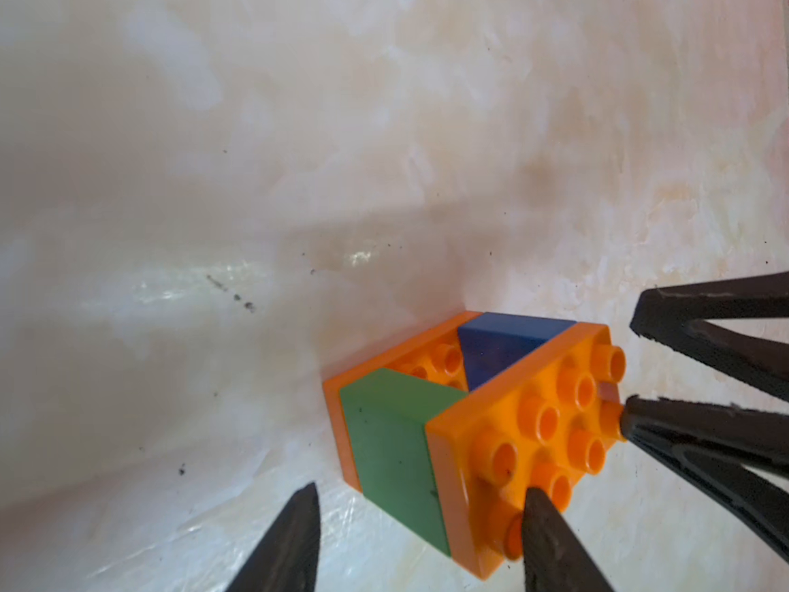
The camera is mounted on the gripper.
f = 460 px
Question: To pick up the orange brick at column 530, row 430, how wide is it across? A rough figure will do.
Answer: 3 cm.

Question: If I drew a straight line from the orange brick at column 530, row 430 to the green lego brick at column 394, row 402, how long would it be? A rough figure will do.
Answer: 3 cm.

